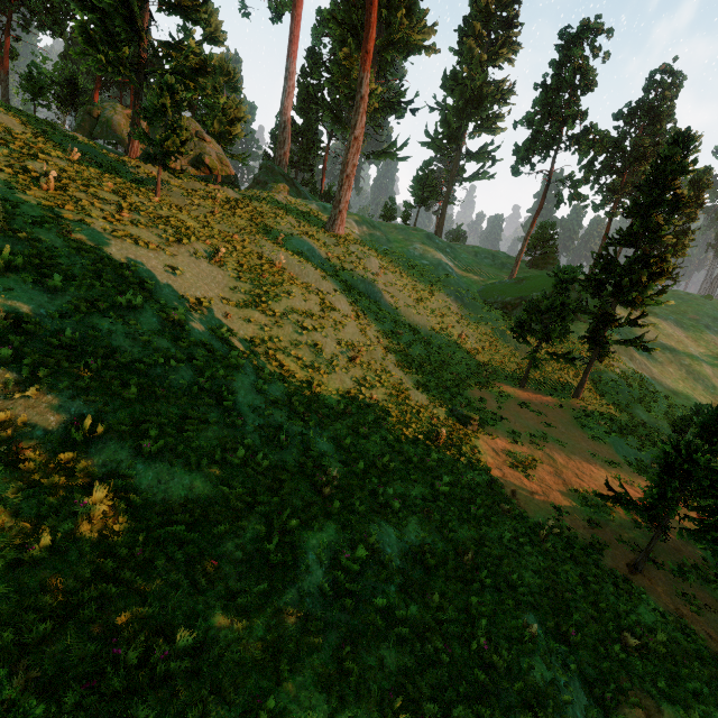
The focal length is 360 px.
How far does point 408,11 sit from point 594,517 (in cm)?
5629

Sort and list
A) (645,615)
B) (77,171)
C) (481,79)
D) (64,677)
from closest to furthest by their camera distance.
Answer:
(64,677)
(645,615)
(77,171)
(481,79)

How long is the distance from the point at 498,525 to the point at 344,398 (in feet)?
23.5

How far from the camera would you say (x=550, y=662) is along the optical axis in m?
7.48

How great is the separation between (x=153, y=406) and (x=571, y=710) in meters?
10.7

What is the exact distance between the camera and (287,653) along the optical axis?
5.62 meters

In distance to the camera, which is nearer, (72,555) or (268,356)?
(72,555)

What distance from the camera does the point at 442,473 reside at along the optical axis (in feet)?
43.9

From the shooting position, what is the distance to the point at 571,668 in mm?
7680

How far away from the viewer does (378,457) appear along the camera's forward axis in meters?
12.3

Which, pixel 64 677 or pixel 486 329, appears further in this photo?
pixel 486 329

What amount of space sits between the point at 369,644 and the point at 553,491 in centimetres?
1236

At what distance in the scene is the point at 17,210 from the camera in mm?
10938

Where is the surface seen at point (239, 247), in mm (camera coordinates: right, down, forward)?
(-6500, -6073, 19531)

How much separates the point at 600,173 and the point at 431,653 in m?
52.9

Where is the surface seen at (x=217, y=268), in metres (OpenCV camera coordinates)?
(-6.63, -4.22, 16.77)

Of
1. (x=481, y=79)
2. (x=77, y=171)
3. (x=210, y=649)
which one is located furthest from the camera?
(x=481, y=79)

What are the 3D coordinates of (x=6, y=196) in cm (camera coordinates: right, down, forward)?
(-1100, -506, 1120)

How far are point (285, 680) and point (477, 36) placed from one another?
68619 millimetres

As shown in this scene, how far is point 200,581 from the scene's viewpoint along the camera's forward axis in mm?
5973

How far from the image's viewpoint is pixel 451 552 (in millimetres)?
9789

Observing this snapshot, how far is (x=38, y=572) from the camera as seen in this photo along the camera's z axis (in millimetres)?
5102
